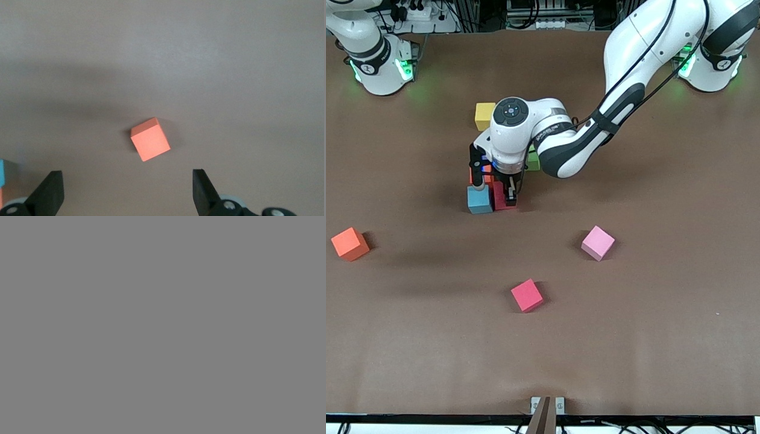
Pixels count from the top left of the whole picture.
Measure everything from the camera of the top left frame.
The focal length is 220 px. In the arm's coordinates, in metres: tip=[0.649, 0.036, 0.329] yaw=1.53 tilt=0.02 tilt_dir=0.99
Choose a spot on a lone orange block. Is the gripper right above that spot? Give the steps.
Lone orange block: pixel (150, 139)
Going straight down, the gripper lands at: (134, 100)
Offset right in the picture ≈ 0.033 m
Offset up in the picture ≈ -0.070 m
Picture right, in the arm's axes = (cos(yaw), sin(yaw)) = (cos(1.53), sin(1.53)) = (0.041, 0.999)
Picture up, in the arm's axes = (-sin(yaw), cos(yaw)) = (-0.999, 0.041)
Move = offset right × picture right + offset up × picture up = 0.033 × (0.041, 0.999) + (-0.070) × (-0.999, 0.041) = (0.071, 0.030) m
New position = tip + move = (0.649, 0.036) + (0.071, 0.030) = (0.720, 0.066) m
Distance to move = √(0.071² + 0.030²) = 0.077 m
Lined up (within 0.02 m)? 0.077 ≥ 0.02, so no
